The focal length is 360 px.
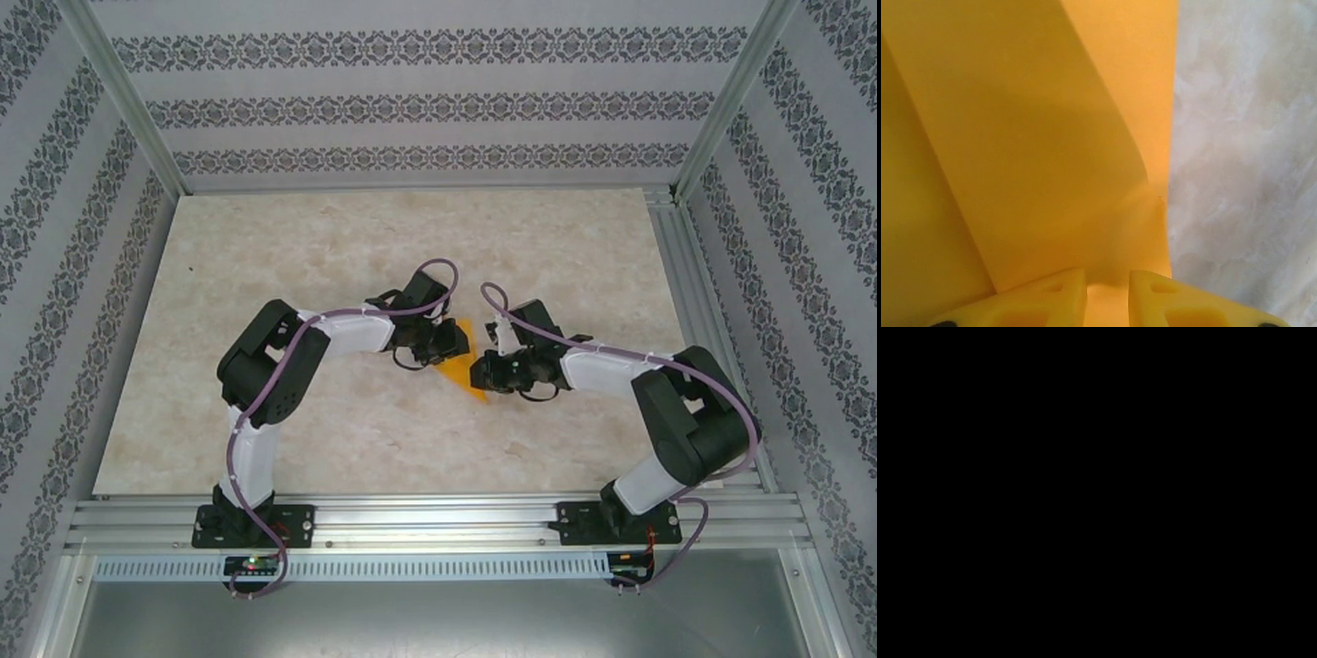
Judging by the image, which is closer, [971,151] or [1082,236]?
[971,151]

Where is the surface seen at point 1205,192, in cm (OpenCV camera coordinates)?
(3.5, 0.9, 11.7)

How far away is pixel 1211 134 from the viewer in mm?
110

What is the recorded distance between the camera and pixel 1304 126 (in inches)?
5.85

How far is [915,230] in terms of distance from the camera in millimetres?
64

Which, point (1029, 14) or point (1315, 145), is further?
point (1315, 145)

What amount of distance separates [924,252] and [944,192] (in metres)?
0.012

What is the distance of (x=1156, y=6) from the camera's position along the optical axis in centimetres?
7.9

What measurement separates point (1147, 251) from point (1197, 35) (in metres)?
0.062

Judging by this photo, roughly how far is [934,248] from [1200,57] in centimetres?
7.9

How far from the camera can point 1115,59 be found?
0.253ft

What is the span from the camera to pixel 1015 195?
7.3 cm

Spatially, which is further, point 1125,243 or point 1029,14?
point 1125,243

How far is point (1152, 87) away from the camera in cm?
8.7

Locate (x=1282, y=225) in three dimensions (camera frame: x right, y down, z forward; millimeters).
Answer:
(86, 29, 166)

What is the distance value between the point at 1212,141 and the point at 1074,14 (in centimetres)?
6.3

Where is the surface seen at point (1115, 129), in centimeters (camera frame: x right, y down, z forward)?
(0.4, -0.8, 8.3)

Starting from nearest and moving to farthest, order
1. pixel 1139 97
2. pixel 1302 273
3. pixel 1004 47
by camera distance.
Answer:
pixel 1004 47
pixel 1139 97
pixel 1302 273

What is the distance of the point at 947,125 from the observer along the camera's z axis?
60 mm

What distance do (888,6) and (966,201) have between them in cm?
3.4

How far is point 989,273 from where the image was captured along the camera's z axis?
7.5cm

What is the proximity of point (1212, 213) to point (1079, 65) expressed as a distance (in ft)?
0.252

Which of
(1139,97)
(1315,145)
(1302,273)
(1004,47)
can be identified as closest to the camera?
(1004,47)
